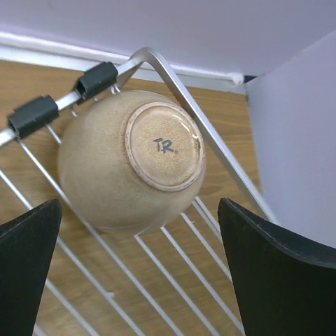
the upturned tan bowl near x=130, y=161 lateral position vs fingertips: 0.5 cm to the left
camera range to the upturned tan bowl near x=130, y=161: 16.4 cm
